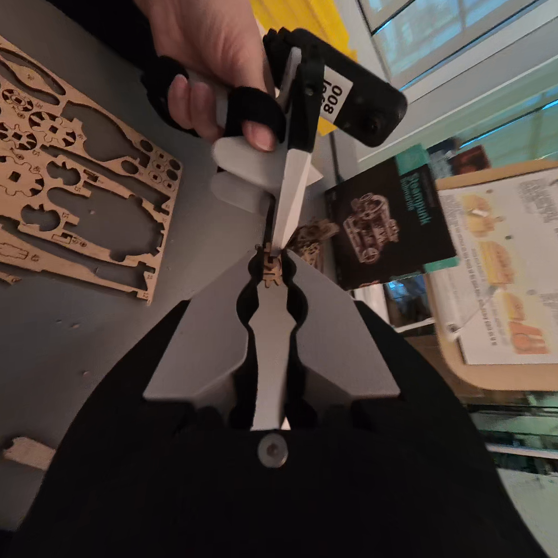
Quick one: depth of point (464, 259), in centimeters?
39.5
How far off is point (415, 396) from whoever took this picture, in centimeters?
6.5
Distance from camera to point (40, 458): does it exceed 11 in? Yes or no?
No
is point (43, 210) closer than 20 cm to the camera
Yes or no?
Yes
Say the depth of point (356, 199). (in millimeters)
437
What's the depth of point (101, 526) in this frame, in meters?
0.042
